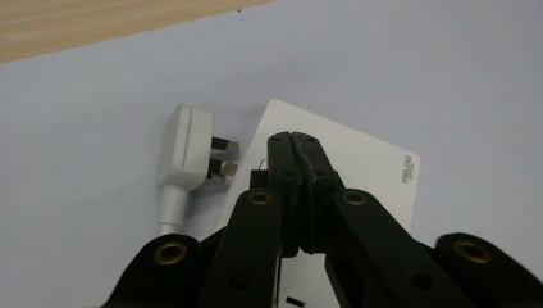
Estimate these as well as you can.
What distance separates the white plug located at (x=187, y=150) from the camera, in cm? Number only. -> 11.9
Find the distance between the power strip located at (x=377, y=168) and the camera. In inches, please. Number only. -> 5.4
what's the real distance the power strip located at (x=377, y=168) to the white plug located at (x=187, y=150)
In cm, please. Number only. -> 9.0
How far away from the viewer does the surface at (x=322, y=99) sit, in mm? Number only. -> 175
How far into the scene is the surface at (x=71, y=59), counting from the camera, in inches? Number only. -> 6.4
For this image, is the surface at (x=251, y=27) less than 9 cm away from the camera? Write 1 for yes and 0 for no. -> 0
